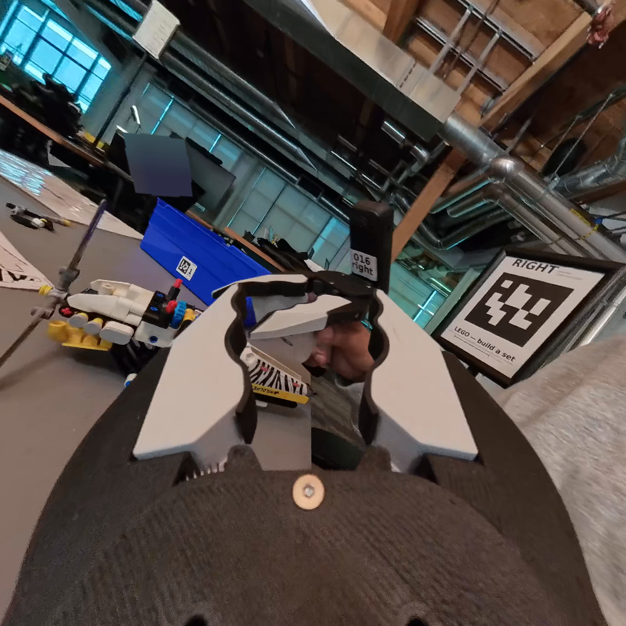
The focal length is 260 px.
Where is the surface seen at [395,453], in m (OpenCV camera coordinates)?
(0.022, 0.037, 0.068)

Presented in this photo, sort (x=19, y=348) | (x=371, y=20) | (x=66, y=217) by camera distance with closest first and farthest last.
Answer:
(x=19, y=348) < (x=66, y=217) < (x=371, y=20)

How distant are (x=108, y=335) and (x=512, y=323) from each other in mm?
710

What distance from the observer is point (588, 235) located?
7.116 ft

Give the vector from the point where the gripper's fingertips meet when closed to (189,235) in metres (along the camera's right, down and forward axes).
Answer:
(-0.223, -0.125, 0.321)

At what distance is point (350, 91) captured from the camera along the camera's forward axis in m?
3.364

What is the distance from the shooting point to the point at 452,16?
7.557ft

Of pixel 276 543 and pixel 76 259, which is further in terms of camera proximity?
pixel 76 259

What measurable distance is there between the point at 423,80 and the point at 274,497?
122.04 inches

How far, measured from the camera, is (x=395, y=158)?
392.5 centimetres

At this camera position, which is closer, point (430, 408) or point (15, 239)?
point (430, 408)

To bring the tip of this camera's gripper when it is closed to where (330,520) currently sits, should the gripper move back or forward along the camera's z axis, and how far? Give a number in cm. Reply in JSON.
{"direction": "back", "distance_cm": 10.6}

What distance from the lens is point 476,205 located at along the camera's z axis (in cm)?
265.7

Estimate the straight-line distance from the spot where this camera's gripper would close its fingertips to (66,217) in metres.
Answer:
0.480

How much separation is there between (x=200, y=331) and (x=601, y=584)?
24.5 centimetres

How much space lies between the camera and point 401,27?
7.764 feet

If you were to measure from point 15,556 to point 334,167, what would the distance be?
540.6cm

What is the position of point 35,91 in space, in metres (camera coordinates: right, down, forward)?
(-1.795, -1.431, 1.696)

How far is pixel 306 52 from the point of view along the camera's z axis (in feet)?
10.675

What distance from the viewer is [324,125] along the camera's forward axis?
430.9 centimetres

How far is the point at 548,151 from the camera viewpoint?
2.747 meters

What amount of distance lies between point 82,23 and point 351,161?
577.5 centimetres

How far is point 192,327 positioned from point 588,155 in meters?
3.854

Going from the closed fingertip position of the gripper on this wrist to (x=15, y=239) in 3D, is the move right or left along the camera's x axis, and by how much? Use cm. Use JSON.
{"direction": "left", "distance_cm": 29.9}

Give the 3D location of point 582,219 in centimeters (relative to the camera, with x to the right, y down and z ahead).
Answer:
(217.7, -75.5, 212.2)

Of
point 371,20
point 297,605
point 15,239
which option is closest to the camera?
point 297,605

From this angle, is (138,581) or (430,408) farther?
(430,408)
